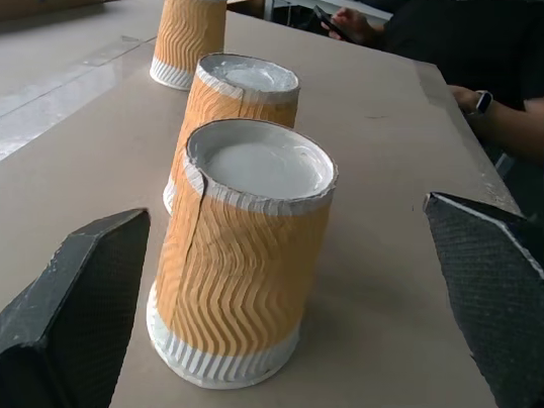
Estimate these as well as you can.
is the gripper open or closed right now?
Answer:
Open
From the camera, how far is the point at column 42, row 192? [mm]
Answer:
Around 204 millimeters.
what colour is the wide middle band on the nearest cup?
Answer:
Orange-tan
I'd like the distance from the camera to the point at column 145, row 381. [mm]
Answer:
Its depth is about 145 millimeters.
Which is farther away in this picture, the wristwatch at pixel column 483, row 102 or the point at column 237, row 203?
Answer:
The wristwatch at pixel column 483, row 102, I'd say.
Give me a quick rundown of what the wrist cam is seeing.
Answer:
Three upside-down paper cups with ridged, wavy sides stand in a row on a plain tabletop, with dark gripper fingers on either side of the view. At the top right, a person in dark clothing sits by the table holding what looks like a phone.
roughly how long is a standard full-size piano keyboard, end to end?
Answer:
About 1.2 m
